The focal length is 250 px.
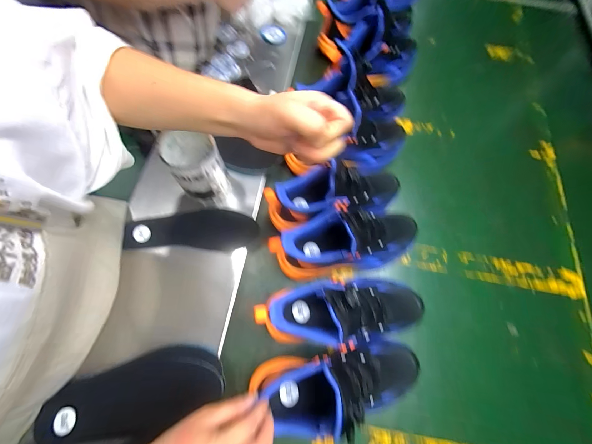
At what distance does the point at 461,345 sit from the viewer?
0.425 m

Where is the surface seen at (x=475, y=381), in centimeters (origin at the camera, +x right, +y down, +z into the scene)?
(28.6, 25.4, 40.4)

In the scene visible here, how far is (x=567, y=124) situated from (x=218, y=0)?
933 millimetres

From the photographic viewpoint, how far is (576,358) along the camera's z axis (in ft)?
1.403

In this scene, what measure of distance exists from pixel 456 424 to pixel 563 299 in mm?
306

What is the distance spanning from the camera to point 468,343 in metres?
0.427

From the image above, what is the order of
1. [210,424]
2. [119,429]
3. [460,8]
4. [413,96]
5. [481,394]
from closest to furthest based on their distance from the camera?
[210,424]
[119,429]
[481,394]
[413,96]
[460,8]

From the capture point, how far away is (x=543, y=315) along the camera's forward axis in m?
0.451

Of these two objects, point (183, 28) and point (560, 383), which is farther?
point (183, 28)

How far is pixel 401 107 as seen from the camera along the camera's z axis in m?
0.569

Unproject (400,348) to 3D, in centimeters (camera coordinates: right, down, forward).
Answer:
(15.6, 19.0, 38.1)

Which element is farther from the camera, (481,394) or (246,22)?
(246,22)

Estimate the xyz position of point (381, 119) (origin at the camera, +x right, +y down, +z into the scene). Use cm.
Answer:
(18.1, -21.6, 53.7)

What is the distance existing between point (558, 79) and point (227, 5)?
1145mm

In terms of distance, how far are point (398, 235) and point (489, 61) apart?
71.8 cm

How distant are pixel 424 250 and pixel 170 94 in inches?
18.63

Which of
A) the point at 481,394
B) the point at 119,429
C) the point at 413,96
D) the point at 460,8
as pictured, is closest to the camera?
the point at 119,429

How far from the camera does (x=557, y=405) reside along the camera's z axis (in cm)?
40.1

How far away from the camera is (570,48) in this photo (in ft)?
2.767

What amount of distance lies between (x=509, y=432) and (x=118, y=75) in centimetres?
68.9

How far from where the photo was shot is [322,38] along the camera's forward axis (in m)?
0.617

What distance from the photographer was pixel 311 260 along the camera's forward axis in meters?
0.380
